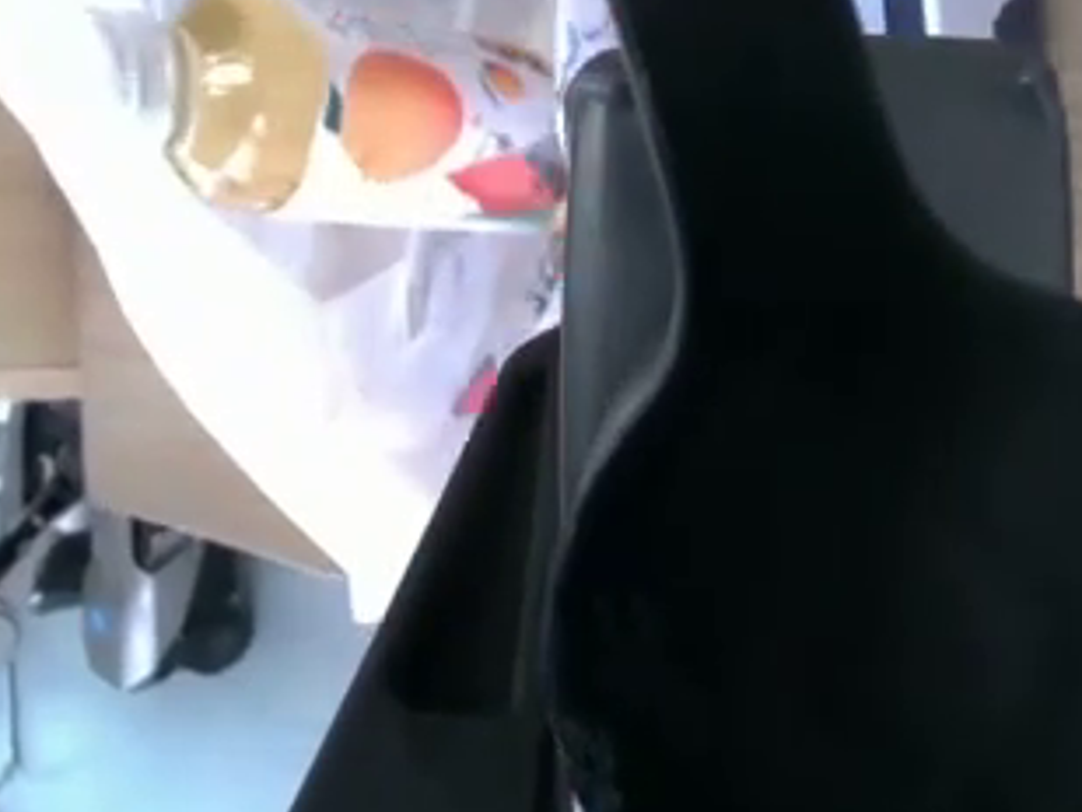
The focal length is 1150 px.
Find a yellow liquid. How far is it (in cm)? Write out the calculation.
Location: (250, 43)
Edge pixels: (176, 94), (323, 103)
Apparent size = √((323 − 176)² + (103 − 94)²) = 147 px
True size ≈ 3.9 cm
Distance = focal length × true size / apparent size = 1150 × 3.9 / 147 = 30.5 cm
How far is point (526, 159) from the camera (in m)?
0.393
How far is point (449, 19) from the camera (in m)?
0.465
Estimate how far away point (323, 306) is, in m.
0.472
